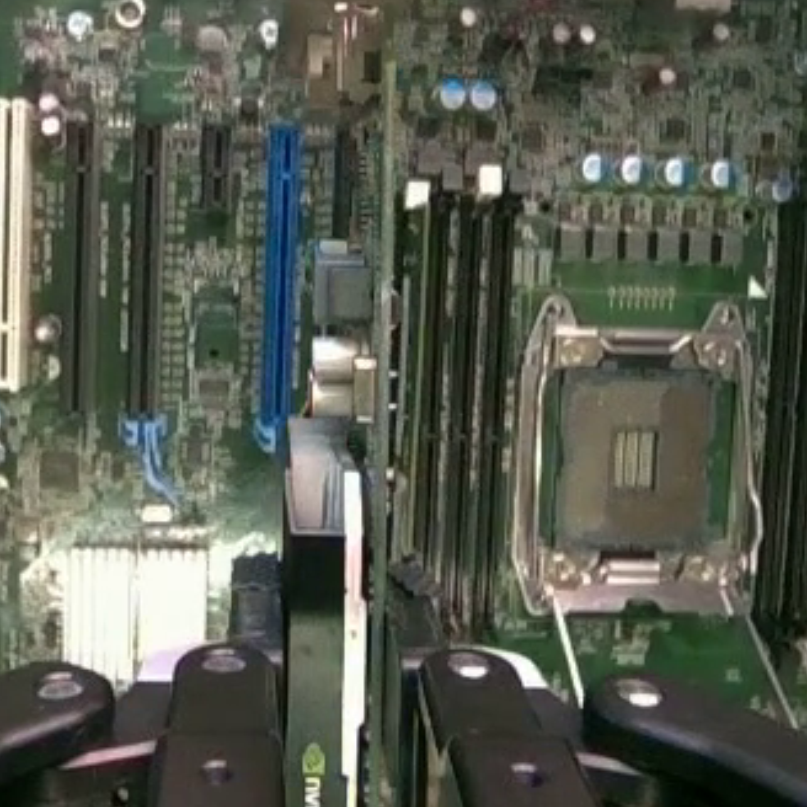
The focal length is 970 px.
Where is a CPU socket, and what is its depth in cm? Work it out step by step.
Location: (633, 417)
Endpoints: (634, 328), (634, 599)
Size in the image = 599 - 328 = 271 px
True size: about 8.4 cm
Depth = focal length * true size / size in the image = 970 * 8.4 / 271 = 30.1 cm
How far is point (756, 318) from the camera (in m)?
0.30
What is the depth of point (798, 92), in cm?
30.2
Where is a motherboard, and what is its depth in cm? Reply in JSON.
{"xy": [567, 239], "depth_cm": 29.6}
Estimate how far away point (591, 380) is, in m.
0.30
